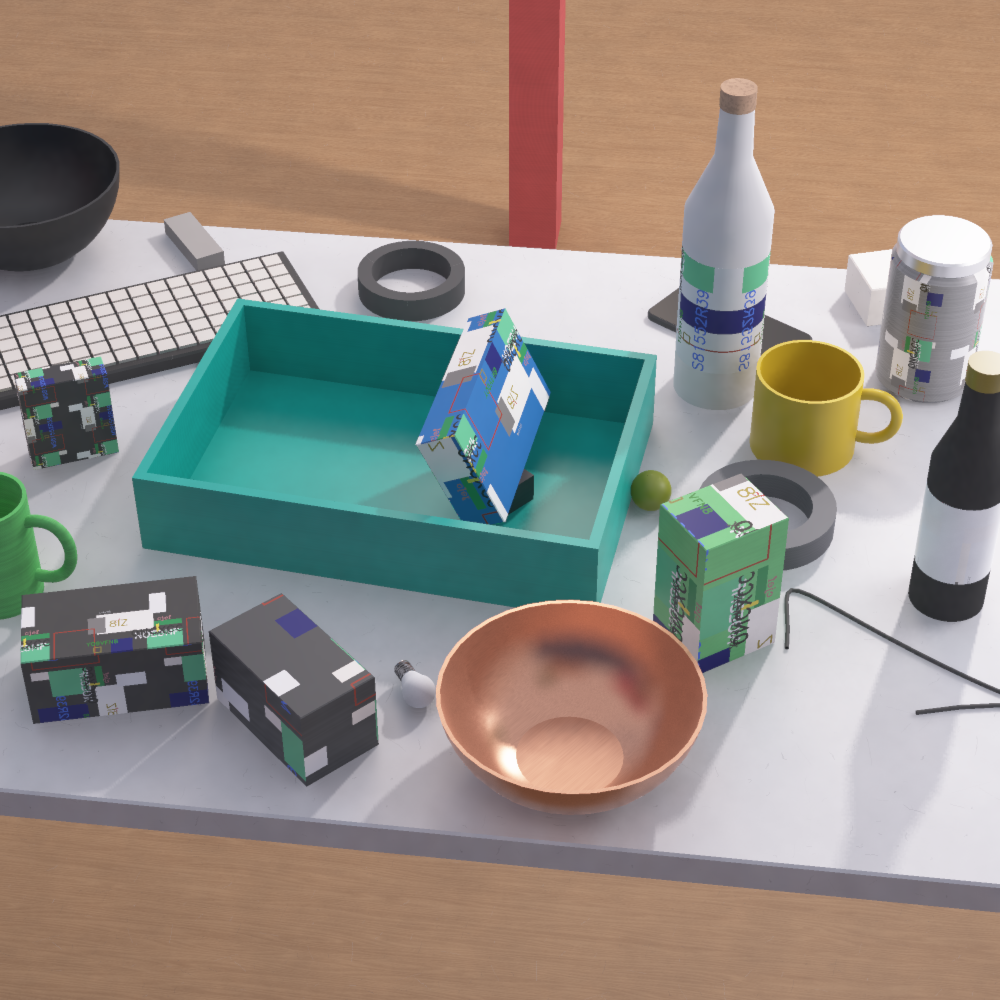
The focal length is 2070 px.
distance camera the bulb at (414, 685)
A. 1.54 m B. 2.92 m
A. 1.54 m
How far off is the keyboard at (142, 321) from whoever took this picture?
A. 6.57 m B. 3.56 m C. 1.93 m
C. 1.93 m
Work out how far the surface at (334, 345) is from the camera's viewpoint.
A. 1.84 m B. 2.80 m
A. 1.84 m
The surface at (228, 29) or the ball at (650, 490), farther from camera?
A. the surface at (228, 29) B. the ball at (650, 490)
A. the surface at (228, 29)
